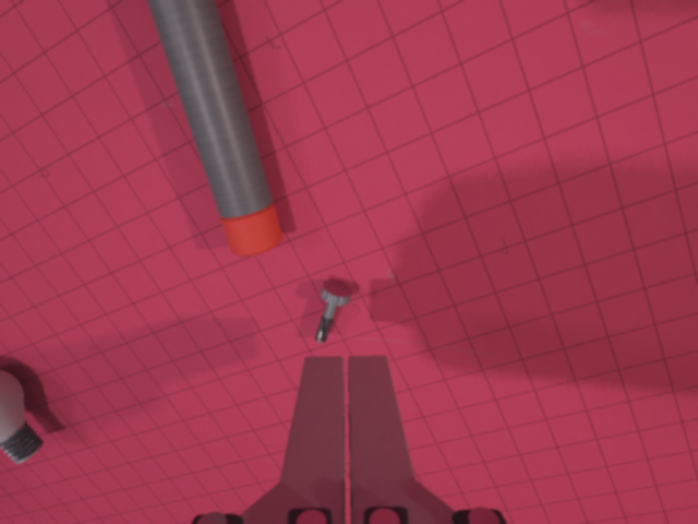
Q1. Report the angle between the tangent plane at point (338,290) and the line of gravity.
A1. 1°

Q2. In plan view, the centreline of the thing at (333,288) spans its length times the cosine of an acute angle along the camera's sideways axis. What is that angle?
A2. 73°

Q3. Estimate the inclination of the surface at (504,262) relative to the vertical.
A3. 90°

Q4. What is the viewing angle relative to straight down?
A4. 27°

